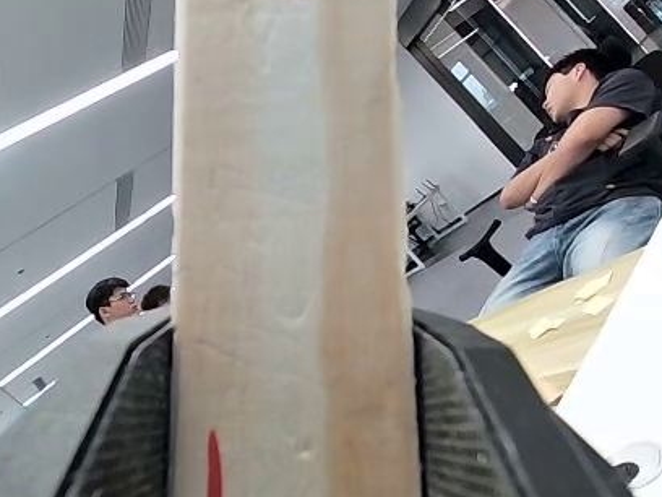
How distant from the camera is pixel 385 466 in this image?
74mm

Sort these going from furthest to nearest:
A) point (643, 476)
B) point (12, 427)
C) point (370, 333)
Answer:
1. point (643, 476)
2. point (370, 333)
3. point (12, 427)

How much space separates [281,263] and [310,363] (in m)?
0.017

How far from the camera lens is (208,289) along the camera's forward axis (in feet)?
0.254

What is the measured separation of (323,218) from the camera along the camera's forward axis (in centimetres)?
8.2

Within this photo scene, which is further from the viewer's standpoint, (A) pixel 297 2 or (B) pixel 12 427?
(A) pixel 297 2

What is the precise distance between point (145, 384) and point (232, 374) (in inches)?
0.53

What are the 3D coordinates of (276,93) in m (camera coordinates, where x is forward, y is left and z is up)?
(0.087, 0.009, 0.026)

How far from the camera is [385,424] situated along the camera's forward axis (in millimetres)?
75

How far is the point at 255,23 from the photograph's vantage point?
3.54 inches

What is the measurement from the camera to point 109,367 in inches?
2.57

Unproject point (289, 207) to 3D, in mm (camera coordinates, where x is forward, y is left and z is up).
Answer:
(82, 7, 7)

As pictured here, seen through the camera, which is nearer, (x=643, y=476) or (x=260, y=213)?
(x=260, y=213)

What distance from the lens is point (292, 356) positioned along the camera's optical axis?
0.076m

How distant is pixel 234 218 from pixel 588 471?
0.196 feet

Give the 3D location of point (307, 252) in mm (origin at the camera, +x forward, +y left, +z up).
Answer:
(80, 4, -1)

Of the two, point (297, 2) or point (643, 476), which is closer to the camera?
point (297, 2)

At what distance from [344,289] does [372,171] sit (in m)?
0.020

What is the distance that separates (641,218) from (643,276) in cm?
53.8

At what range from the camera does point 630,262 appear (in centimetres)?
84.9

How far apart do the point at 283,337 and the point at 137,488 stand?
30mm

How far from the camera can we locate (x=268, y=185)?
0.083m

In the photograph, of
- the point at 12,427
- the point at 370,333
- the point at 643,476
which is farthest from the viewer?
the point at 643,476
